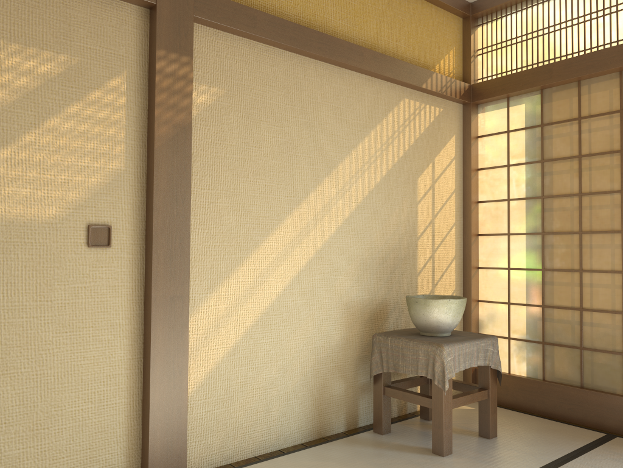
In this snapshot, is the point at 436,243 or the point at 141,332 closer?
the point at 141,332

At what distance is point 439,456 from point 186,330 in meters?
1.50

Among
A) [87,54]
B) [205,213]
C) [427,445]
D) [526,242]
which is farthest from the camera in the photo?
[526,242]

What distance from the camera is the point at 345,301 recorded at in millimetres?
3321

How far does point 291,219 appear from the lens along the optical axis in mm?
3063

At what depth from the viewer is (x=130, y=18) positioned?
8.19 feet

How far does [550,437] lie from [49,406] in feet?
8.89

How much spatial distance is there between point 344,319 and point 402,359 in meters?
0.44

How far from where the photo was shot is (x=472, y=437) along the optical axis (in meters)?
3.16

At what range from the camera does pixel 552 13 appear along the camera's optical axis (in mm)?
3717

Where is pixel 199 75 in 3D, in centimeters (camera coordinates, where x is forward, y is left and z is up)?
(271, 56, 79)

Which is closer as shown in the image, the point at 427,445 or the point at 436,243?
the point at 427,445

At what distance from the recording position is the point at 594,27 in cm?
350

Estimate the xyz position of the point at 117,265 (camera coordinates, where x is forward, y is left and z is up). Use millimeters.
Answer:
(2433, 877, -144)

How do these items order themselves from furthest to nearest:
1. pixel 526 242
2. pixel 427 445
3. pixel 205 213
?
pixel 526 242
pixel 427 445
pixel 205 213

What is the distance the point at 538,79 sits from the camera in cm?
369

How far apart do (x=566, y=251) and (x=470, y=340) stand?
1.10m

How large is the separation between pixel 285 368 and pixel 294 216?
855 millimetres

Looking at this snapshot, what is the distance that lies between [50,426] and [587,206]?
3.29 m

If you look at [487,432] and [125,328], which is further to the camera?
[487,432]

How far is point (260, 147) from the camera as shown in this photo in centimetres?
294

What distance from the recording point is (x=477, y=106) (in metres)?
4.14

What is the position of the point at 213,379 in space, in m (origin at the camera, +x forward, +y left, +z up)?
(2.73, 0.49, -0.74)
